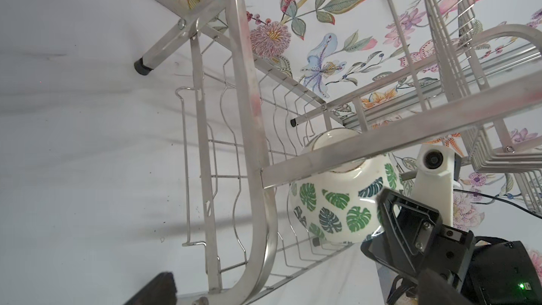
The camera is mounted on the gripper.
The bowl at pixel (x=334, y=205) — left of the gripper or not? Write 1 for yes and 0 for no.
0

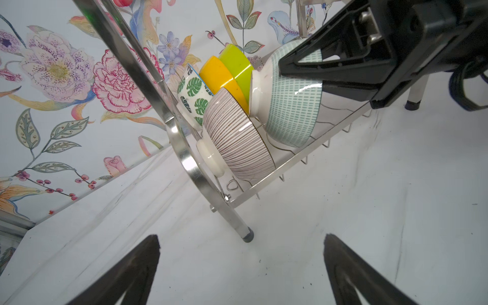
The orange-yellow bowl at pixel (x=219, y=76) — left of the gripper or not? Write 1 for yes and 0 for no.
1

